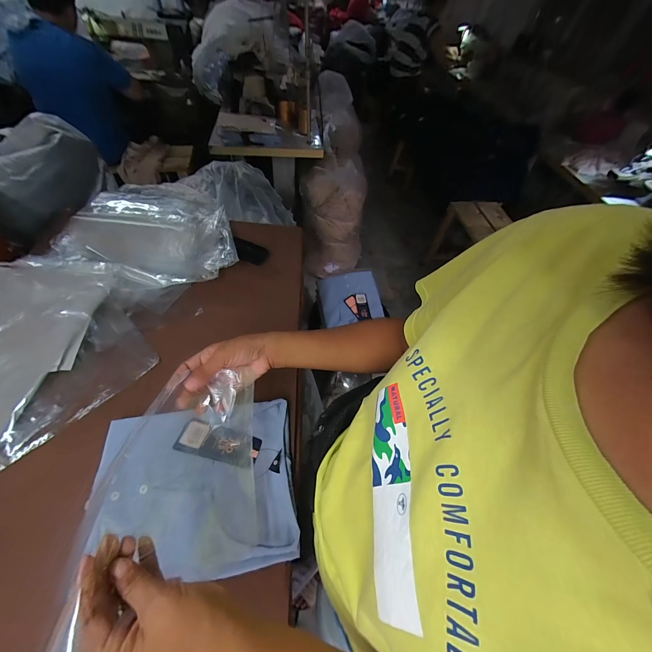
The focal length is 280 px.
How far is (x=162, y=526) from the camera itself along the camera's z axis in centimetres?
36.5

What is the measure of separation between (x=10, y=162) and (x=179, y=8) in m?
1.710

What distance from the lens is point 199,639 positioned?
216mm

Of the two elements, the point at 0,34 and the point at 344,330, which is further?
the point at 0,34

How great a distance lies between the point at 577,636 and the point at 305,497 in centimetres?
55.0

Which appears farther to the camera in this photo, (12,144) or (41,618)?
(12,144)

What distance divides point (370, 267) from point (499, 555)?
1.868 m

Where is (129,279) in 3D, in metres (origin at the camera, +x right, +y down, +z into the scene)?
(-0.425, -0.100, 0.609)

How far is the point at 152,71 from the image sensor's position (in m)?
1.622

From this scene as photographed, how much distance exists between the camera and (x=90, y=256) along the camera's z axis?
2.178 feet

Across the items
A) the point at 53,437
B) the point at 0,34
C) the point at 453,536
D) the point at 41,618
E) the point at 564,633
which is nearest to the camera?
the point at 564,633

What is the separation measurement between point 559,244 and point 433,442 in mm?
161

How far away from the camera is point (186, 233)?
665 millimetres

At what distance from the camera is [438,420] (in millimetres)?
207

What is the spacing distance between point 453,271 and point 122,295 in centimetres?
63.5

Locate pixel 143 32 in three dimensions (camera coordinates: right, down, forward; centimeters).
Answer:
(-98.2, -158.1, 151.4)

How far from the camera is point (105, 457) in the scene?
1.324 feet

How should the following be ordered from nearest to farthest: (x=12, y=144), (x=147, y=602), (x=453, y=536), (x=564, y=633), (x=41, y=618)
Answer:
(x=564, y=633)
(x=453, y=536)
(x=147, y=602)
(x=41, y=618)
(x=12, y=144)

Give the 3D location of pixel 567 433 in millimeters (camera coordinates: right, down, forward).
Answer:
(114, 50, 132)

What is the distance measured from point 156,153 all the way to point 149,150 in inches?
1.53

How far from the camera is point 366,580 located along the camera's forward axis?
0.710 feet

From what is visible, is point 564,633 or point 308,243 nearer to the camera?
point 564,633

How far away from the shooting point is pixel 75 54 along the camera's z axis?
128.9 centimetres
